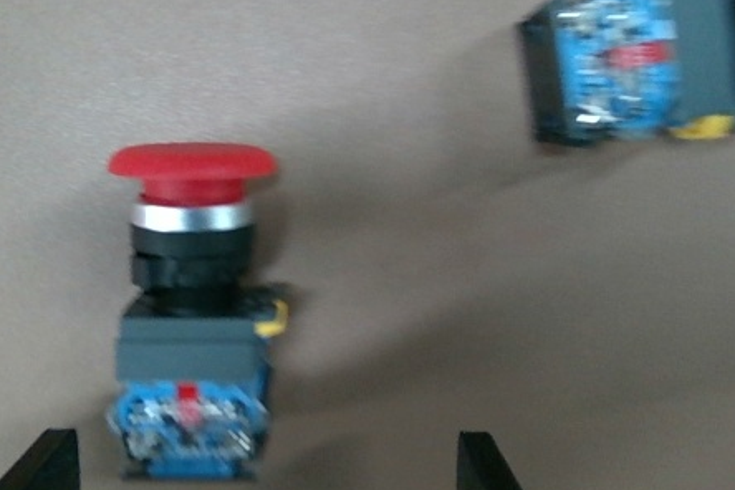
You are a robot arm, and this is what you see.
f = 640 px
required lateral move for the button at x=192, y=297 = left
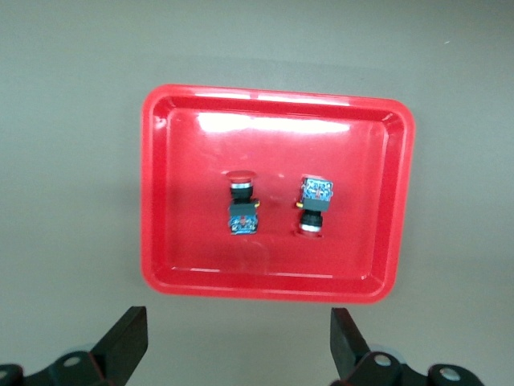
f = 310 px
required lateral move for the red tray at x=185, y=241 = left
